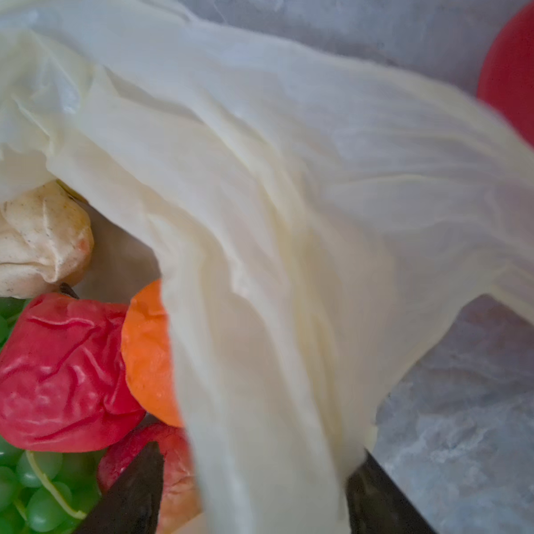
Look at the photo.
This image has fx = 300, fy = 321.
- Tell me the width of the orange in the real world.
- ~2.0 cm
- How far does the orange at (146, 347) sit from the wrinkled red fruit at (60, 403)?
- ~4.0 cm
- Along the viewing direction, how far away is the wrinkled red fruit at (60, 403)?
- ~12.0 cm
